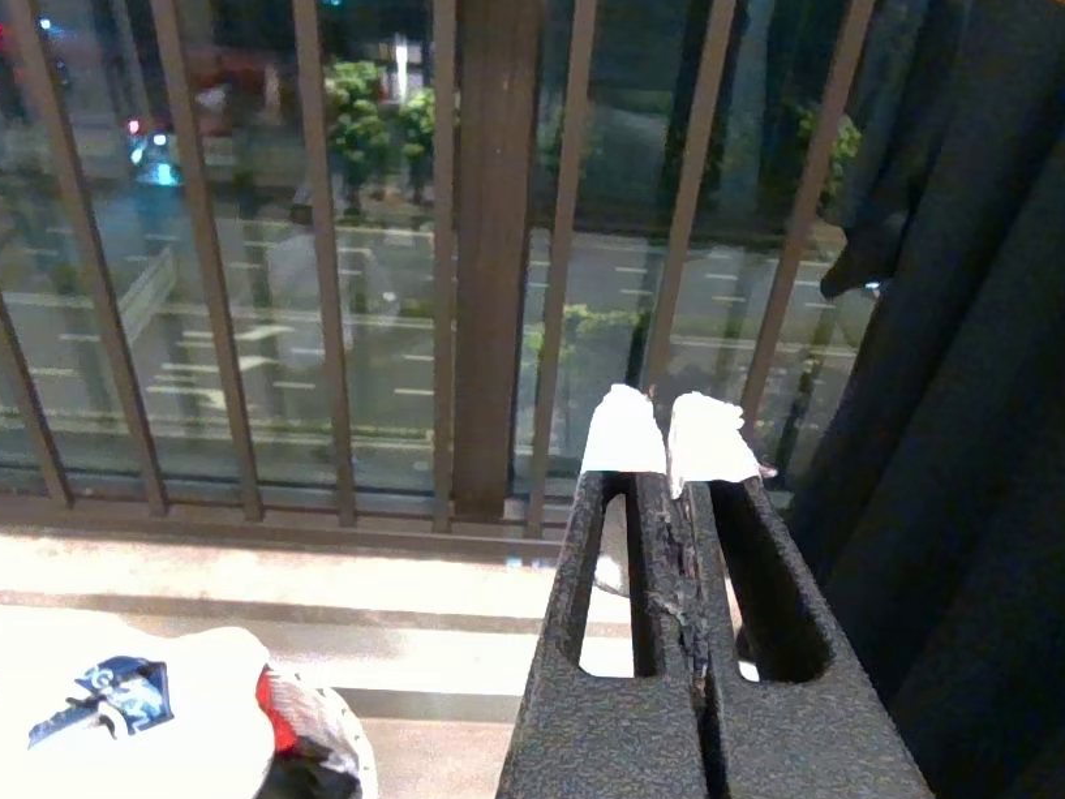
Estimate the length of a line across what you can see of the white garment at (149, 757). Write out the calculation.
True span ≈ 24.8 cm
Endpoints: (4, 763), (273, 752)
Span in the image = √((273 − 4)² + (763 − 752)²) = 269 px
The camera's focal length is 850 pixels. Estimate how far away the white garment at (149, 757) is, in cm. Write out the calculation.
Distance from the camera = focal length × true span ÷ span in the image = 850 × 24.8 ÷ 269 = 78.4 cm
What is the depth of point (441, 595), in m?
1.135
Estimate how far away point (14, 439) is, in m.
1.142
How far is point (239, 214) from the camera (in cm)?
92.8
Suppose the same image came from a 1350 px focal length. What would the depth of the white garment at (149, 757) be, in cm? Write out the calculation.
Distance from the camera = focal length × true span ÷ span in the image = 1350 × 24.8 ÷ 269 = 124.5 cm
